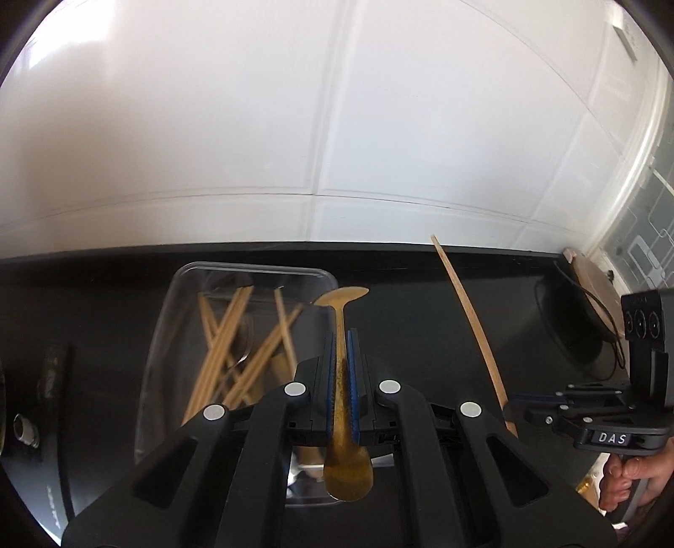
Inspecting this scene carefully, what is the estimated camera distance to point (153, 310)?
306 millimetres

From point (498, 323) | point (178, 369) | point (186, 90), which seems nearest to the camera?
point (186, 90)

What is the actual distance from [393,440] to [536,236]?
2.073ft

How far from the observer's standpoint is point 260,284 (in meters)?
0.363

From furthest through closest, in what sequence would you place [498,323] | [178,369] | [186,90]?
[498,323] > [178,369] > [186,90]

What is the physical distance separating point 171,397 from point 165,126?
1.028ft

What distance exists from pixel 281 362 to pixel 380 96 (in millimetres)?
329

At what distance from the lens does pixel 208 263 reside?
345mm

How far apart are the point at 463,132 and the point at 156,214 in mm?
432

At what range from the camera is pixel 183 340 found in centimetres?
29.2

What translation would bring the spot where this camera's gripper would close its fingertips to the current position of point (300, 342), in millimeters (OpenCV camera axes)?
(-48, 52, 196)

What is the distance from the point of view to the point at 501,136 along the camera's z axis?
0.926 ft

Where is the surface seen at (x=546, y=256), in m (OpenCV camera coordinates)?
(0.571, -0.051, 0.540)

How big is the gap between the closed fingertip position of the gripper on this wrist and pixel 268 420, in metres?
0.072

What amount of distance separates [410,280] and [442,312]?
0.081 metres

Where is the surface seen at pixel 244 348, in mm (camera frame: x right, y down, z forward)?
(-117, 92, 302)

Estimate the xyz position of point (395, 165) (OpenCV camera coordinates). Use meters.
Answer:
(0.074, -0.140, 0.306)

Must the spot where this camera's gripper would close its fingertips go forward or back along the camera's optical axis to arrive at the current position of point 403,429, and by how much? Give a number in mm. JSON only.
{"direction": "back", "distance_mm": 72}

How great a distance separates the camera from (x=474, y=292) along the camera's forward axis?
1.485 ft

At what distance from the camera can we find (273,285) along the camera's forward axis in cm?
36.5

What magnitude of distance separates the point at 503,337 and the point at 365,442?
439 millimetres

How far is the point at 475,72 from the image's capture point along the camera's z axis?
0.694ft

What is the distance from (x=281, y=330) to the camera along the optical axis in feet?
1.086

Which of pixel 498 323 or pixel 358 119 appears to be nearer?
pixel 358 119

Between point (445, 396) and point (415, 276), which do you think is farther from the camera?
point (415, 276)

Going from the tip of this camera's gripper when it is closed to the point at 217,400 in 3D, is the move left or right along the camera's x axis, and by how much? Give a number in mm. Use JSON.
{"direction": "left", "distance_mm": 136}

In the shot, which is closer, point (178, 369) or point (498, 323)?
point (178, 369)
